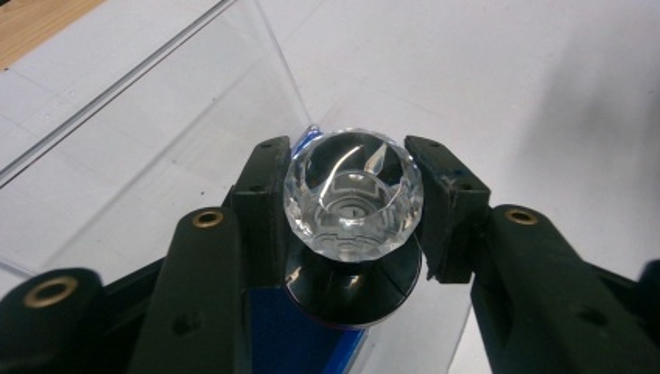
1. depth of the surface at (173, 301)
5.6 cm
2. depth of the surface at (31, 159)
20.7 cm
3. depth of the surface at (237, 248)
6.8 cm
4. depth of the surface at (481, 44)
27.1 cm
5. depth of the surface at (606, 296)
5.5 cm
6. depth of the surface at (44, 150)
21.0 cm
